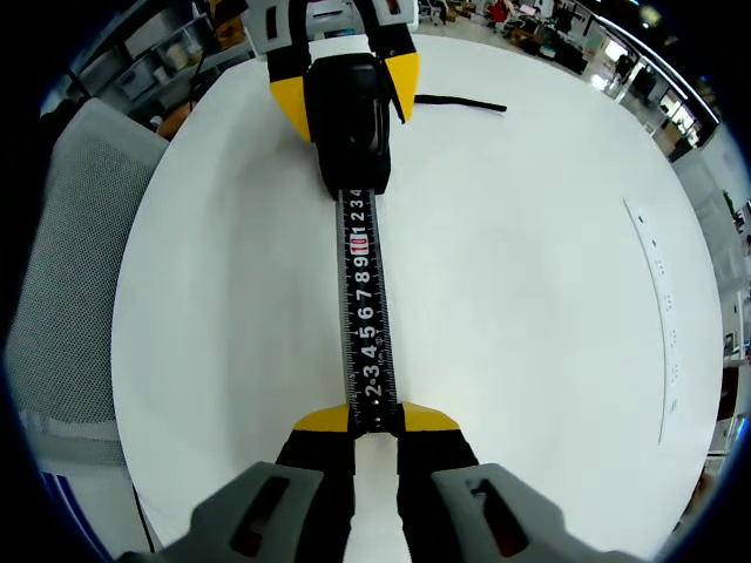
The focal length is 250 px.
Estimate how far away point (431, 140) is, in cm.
17.4
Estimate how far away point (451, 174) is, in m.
0.163
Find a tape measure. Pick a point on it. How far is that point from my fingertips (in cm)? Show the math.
Where the fingertips would meet: pixel (383, 404), depth ≈ 12.5 cm
Tape measure: pixel (369, 363), depth ≈ 11.8 cm
Forward = object depth - fingertip depth = 11.8 - 12.5 = -0.7 cm
Right of the fingertips ≈ -0.7 cm
Down from the fingertips ≈ -2.7 cm
Total distance = √(forward² + right² + down²) = √((-0.7)² + (-0.7)² + (-2.7)²) = 2.9 cm
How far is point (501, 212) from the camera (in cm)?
15.3
